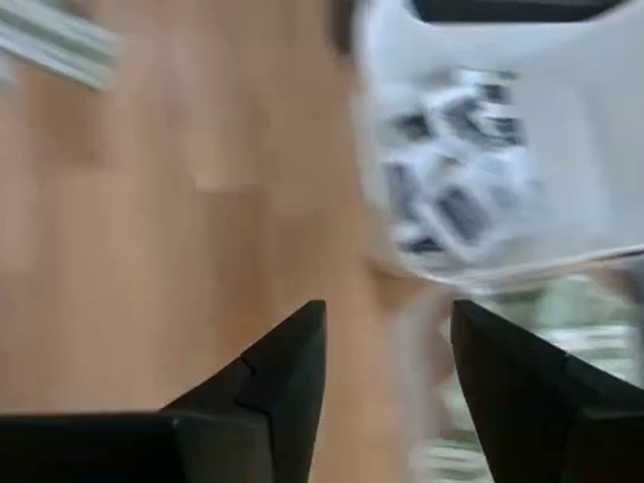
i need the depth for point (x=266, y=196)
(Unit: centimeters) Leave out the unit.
25.8
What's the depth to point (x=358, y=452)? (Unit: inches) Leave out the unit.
9.7
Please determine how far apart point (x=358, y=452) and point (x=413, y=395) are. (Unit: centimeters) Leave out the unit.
4.5
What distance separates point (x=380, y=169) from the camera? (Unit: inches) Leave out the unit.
8.4
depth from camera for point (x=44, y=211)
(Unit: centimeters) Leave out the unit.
23.9
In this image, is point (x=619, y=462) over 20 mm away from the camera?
Yes
